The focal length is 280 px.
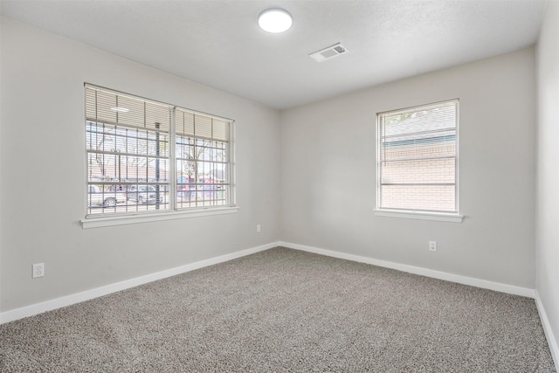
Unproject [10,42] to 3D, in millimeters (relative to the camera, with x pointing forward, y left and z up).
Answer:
(2289, 2223, 1189)

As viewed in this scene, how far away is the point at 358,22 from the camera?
2.32m

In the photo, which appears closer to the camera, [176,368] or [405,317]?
[176,368]

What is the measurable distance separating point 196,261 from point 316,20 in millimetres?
3107

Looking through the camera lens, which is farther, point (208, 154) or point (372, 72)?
point (208, 154)

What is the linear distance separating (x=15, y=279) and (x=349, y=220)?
12.3 feet

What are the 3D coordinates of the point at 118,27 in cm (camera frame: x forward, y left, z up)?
(241, 140, 138)

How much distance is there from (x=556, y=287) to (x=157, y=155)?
12.4ft

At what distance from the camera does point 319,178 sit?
14.8ft

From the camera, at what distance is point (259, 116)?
4.66 metres

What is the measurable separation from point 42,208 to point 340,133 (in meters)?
3.64

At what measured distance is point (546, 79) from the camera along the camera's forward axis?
2197 mm

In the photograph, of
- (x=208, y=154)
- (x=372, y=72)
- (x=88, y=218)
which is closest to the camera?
(x=88, y=218)

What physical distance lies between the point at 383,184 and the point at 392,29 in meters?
2.02

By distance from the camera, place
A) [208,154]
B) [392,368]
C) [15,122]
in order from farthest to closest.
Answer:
[208,154] > [15,122] > [392,368]

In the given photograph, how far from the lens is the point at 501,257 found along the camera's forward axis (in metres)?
2.91

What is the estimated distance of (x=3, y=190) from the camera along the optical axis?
7.40 ft

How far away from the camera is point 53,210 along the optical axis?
8.28ft

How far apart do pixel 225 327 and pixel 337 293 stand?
1241mm

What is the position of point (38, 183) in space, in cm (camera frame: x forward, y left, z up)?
(244, 211, 3)

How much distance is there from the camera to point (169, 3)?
2.08 m

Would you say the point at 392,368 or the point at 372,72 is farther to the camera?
the point at 372,72

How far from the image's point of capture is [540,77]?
2463 millimetres
